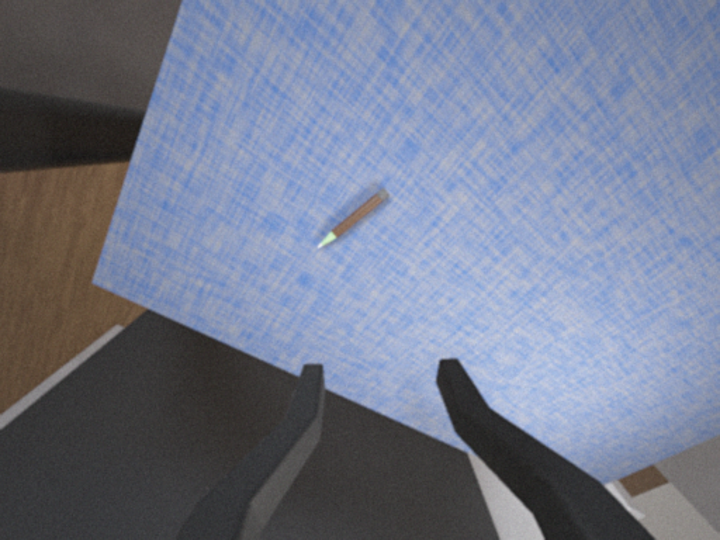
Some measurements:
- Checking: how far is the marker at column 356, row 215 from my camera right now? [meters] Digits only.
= 0.271
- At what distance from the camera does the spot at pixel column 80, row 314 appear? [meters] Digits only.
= 1.390
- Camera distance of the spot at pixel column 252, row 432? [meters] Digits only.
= 0.530
